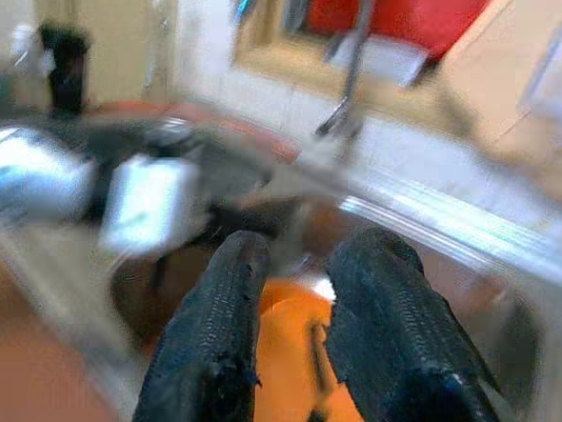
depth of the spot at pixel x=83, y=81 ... 0.642 metres.
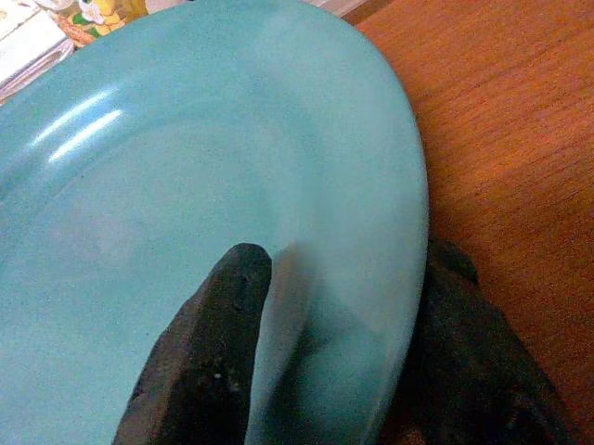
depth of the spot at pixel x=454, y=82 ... 0.130 metres.
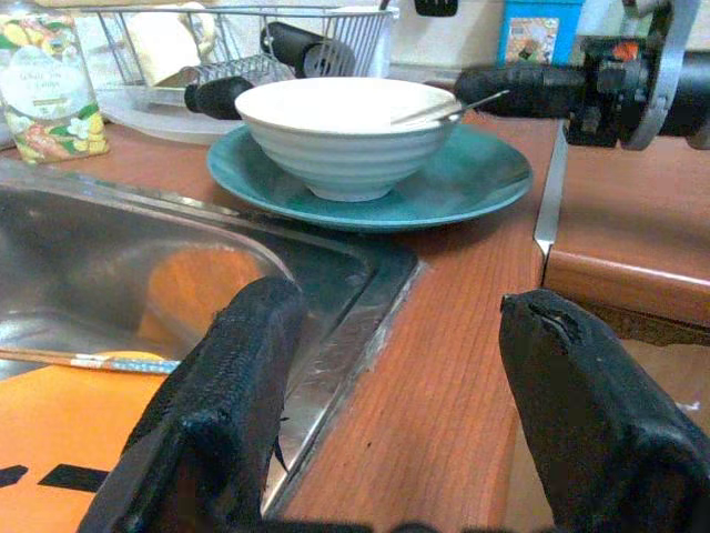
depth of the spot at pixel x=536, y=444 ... 0.084 metres.
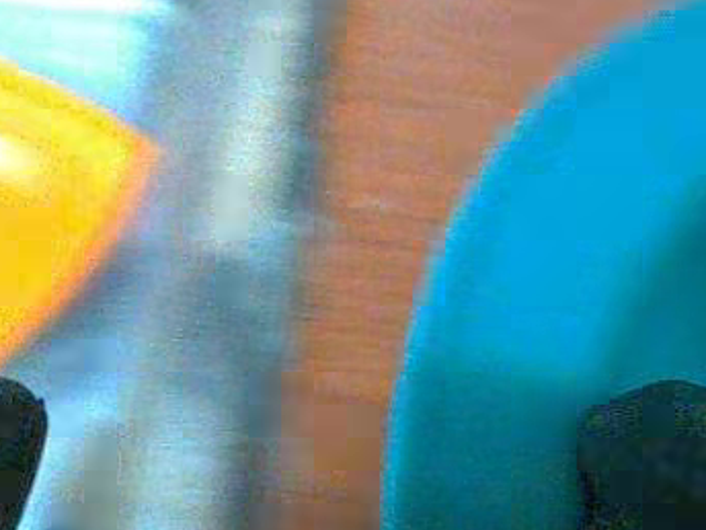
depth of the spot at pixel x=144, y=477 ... 0.124 metres.
